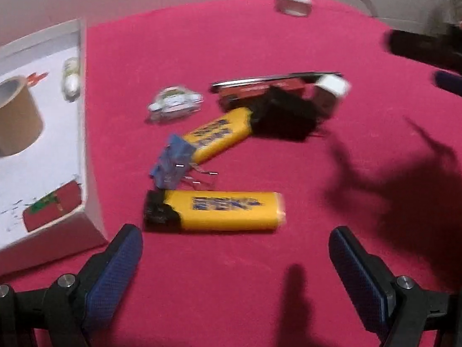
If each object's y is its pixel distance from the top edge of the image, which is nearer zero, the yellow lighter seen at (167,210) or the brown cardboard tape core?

the brown cardboard tape core

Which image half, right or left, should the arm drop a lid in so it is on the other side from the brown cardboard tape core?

right

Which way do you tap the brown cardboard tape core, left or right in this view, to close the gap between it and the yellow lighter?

right

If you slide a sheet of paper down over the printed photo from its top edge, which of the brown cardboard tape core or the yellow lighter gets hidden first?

the brown cardboard tape core

